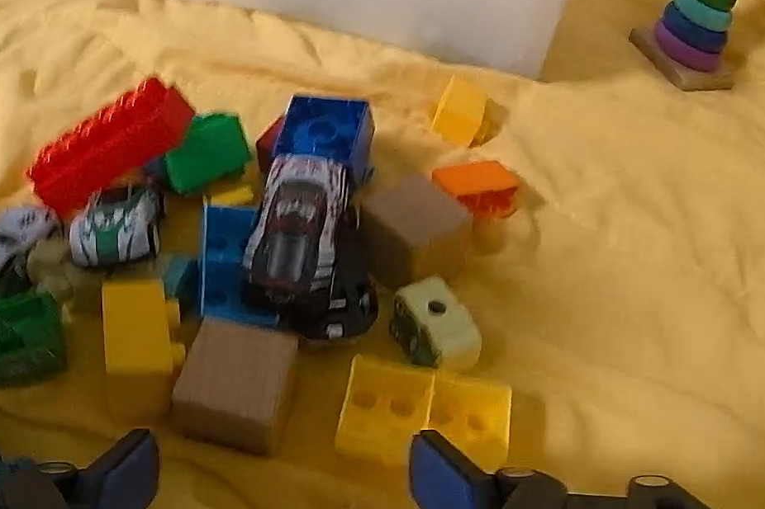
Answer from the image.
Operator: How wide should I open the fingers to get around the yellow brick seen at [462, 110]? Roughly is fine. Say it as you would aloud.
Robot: Two centimetres
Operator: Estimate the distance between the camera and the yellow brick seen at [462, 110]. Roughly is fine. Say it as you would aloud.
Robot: Twenty-five centimetres
